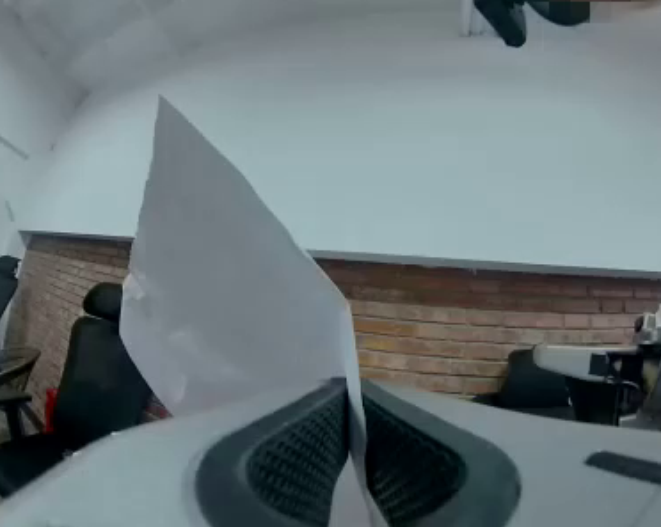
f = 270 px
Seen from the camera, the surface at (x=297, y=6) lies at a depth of 1436 mm.
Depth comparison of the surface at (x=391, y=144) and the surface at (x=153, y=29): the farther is the surface at (x=153, y=29).
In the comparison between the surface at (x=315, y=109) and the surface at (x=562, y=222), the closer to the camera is the surface at (x=562, y=222).
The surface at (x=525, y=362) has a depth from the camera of 680 mm.
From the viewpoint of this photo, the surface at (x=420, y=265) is 967 mm away.
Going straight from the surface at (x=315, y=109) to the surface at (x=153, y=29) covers 1946 mm.
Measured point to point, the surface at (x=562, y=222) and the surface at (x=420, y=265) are 542 mm apart.
